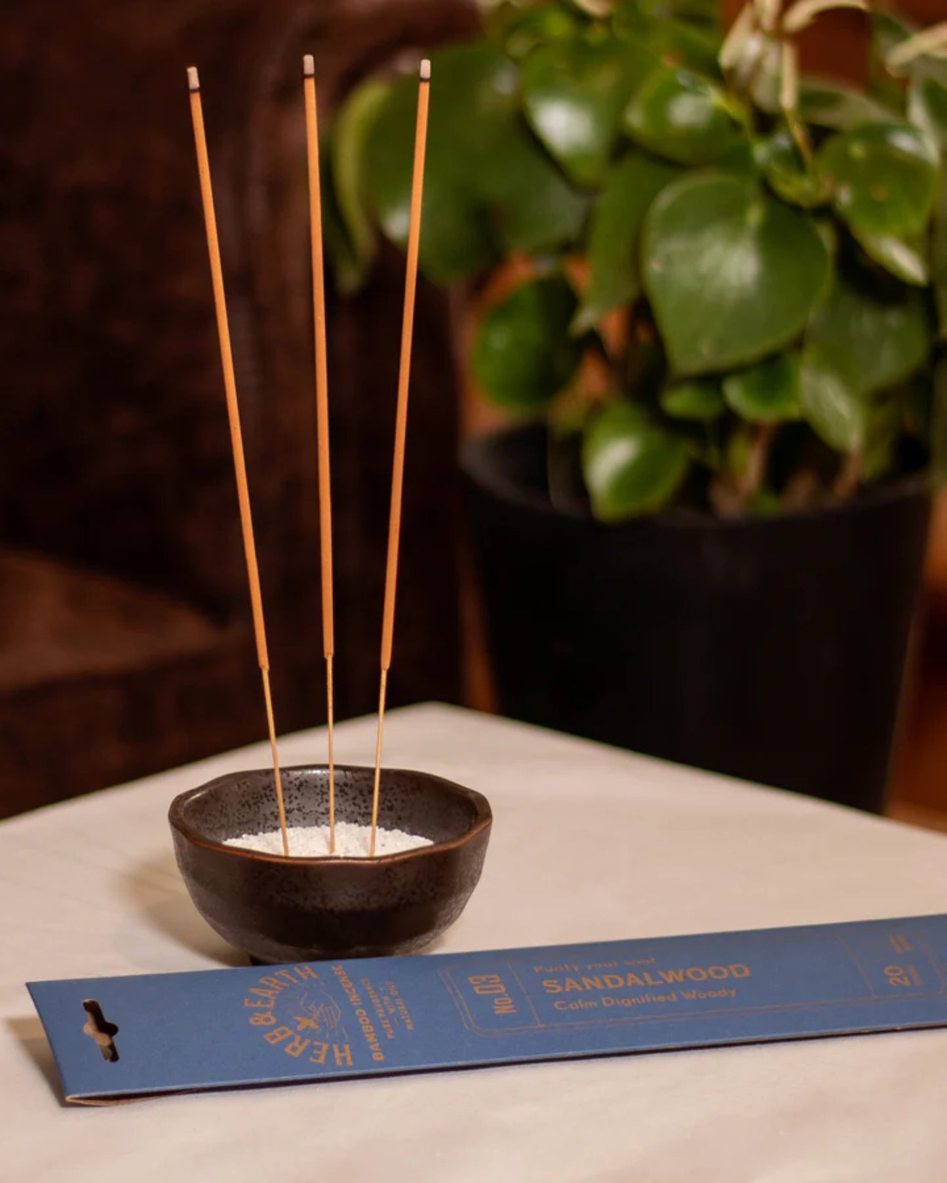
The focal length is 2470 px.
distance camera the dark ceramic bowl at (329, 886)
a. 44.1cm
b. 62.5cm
b
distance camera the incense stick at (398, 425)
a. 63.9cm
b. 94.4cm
a
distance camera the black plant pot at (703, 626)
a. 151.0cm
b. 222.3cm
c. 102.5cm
c
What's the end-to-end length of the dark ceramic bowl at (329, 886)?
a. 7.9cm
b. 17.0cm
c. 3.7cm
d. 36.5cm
a
